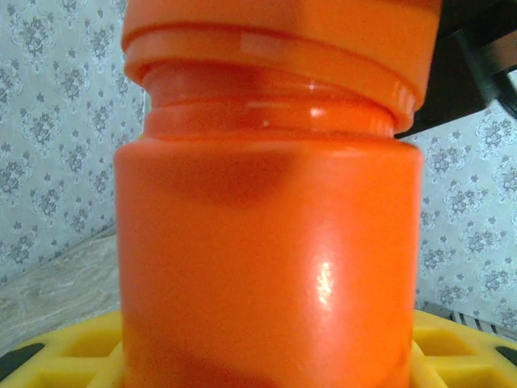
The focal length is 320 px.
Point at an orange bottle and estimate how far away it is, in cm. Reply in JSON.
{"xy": [268, 187], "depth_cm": 4.3}
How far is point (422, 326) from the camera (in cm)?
6.8
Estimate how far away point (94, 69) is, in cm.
54.3
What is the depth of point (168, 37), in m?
0.045
